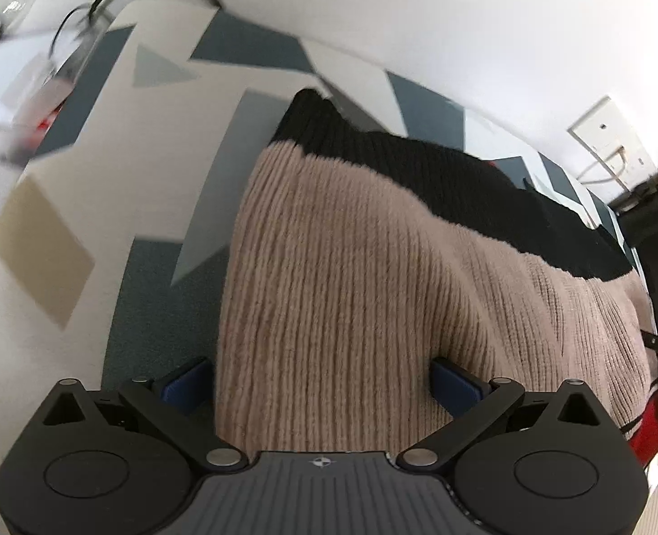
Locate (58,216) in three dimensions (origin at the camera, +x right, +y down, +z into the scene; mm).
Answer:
(-145, -29, 136)

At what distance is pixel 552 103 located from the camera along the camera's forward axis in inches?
14.33

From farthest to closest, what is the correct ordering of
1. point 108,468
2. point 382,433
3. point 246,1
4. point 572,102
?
1. point 572,102
2. point 246,1
3. point 382,433
4. point 108,468

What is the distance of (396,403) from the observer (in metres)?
0.126

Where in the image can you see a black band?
(409, 160)

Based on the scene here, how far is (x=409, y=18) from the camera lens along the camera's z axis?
0.286 m

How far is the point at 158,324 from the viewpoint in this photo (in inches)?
5.57

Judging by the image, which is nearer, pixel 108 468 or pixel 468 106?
pixel 108 468

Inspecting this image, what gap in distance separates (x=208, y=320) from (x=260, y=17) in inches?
12.68

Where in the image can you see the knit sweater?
(364,274)

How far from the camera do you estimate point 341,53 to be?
318 mm

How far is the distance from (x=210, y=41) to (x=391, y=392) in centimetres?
31.4

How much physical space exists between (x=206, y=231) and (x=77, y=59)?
0.702ft

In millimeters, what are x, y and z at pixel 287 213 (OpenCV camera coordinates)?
(-19, -24, 148)

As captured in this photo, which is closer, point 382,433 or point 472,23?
point 382,433

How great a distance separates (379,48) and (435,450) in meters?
0.392

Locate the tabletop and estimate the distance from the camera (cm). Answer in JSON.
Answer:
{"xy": [71, 174], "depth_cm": 14.8}

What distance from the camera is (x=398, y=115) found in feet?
0.985

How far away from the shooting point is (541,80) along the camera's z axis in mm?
332

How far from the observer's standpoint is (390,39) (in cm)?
31.3
